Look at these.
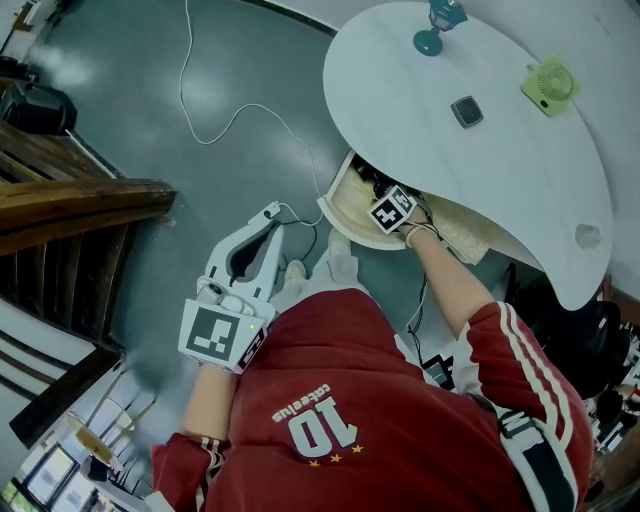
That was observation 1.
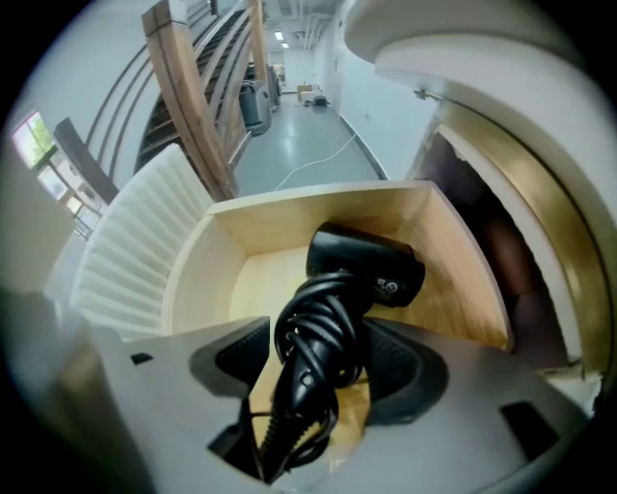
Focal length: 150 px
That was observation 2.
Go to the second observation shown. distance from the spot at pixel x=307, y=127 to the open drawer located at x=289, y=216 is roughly 218.6 centimetres
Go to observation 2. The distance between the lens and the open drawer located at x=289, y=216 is 15.4 centimetres.
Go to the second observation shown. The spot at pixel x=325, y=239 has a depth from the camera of 13.3 centimetres.
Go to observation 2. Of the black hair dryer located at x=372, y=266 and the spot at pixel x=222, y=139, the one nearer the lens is the black hair dryer located at x=372, y=266.
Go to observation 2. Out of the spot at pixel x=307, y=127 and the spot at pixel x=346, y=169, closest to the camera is the spot at pixel x=346, y=169.
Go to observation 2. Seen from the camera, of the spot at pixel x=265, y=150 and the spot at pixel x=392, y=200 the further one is the spot at pixel x=265, y=150.
